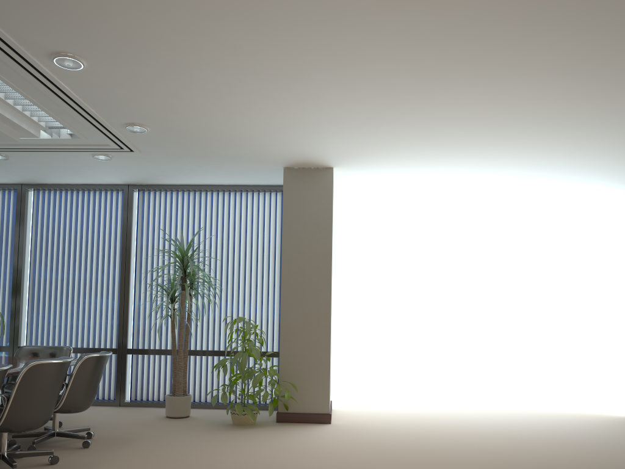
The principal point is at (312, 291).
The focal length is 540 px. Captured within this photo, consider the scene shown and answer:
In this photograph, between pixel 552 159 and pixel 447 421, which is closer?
pixel 552 159

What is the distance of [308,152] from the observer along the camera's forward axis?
233 inches

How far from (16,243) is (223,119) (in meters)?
4.20

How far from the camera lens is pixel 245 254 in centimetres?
747

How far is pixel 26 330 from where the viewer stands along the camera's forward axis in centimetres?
755

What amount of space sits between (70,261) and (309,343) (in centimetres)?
373

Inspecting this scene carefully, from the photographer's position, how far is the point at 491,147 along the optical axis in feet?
18.5

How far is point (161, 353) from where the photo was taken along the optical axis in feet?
24.0

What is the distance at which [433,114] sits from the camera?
4801 millimetres

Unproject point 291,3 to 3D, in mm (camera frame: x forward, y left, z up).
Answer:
(3181, 124, 1700)

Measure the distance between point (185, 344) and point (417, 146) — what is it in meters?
3.61

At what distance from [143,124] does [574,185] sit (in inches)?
213

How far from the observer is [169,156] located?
6138mm

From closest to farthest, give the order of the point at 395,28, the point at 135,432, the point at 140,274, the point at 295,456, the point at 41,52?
the point at 395,28, the point at 41,52, the point at 295,456, the point at 135,432, the point at 140,274

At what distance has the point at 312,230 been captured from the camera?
644cm

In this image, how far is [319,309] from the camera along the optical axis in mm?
6375

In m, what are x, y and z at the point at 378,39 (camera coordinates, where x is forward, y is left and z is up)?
(3.56, -0.43, 1.67)

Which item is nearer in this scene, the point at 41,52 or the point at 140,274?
the point at 41,52

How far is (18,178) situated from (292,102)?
461 cm

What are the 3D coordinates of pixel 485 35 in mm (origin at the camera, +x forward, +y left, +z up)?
(3489, -1122, 1659)

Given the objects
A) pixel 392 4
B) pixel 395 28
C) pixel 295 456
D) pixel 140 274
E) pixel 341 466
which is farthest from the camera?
pixel 140 274

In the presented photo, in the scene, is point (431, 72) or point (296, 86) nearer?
point (431, 72)

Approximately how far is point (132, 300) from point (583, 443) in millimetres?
5809
